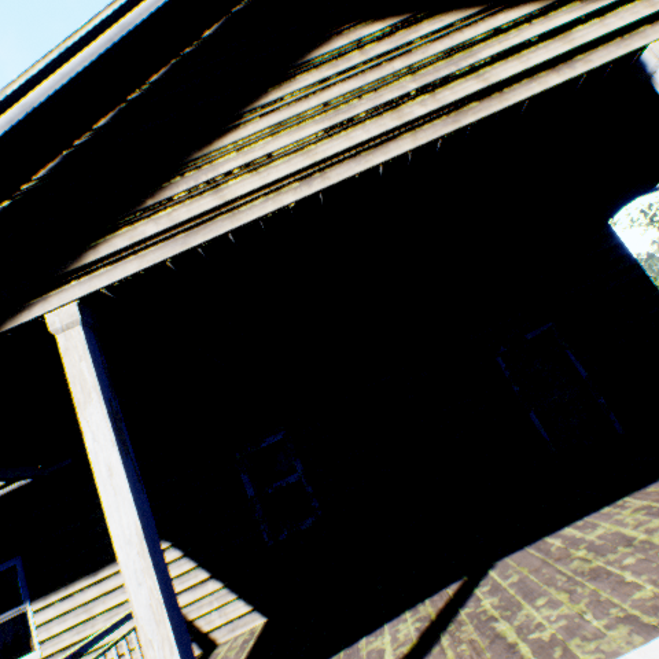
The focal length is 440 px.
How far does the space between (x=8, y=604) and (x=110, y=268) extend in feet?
63.3

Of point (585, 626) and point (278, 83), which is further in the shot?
point (278, 83)

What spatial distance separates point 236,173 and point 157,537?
265 centimetres

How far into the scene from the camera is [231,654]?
6164 mm

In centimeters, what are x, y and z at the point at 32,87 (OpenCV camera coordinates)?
(-210, -171, 303)

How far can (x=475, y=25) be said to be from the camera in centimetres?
360

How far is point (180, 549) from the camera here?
737cm

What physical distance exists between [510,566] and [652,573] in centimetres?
157

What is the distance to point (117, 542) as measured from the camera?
274 centimetres

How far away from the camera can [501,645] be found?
335 cm

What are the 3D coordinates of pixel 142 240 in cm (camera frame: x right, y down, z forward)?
(-142, -67, 328)

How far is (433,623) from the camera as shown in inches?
166

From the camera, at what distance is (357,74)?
3548 millimetres

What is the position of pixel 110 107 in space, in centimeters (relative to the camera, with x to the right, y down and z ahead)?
(-182, -184, 357)

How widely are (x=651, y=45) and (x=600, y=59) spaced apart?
1.28 feet

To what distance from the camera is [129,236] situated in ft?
10.8

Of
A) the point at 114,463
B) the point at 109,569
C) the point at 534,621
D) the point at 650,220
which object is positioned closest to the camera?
the point at 114,463

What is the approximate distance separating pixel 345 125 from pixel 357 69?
0.56 metres

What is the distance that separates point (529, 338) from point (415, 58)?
5.71 meters

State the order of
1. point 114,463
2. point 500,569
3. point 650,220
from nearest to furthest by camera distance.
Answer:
point 114,463 → point 500,569 → point 650,220

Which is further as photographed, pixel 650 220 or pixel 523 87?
pixel 650 220

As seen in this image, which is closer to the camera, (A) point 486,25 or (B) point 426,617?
(A) point 486,25

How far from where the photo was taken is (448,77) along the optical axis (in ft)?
11.4
